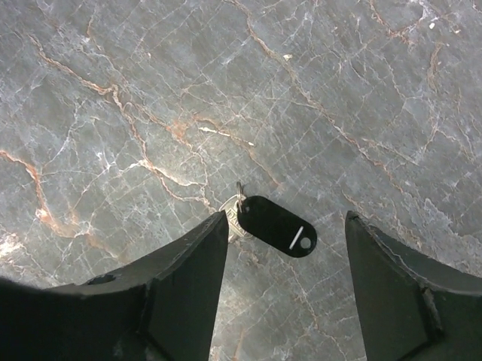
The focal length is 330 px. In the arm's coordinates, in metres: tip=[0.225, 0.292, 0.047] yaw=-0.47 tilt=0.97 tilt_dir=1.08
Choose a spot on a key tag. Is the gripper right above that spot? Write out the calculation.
Key tag: pixel (266, 219)
Where the gripper would land: (285, 216)
Offset right in the picture ≈ -0.010 m
Offset up in the picture ≈ -0.002 m
Picture right, in the arm's axes = (cos(yaw), sin(yaw)) = (cos(-0.47), sin(-0.47)) = (0.892, -0.453)
Picture up, in the arm's axes = (-sin(yaw), cos(yaw)) = (0.453, 0.892)
Move = offset right · picture right + offset up · picture up = -0.010 · (0.892, -0.453) + (-0.002) · (0.453, 0.892) = (-0.010, 0.003) m
Target = tip + move = (0.225, 0.292) + (-0.010, 0.003) = (0.215, 0.295) m
Distance to move = √((-0.010)² + 0.003²) = 0.010 m
Lined up (within 0.02 m)? 0.010 < 0.02, so yes
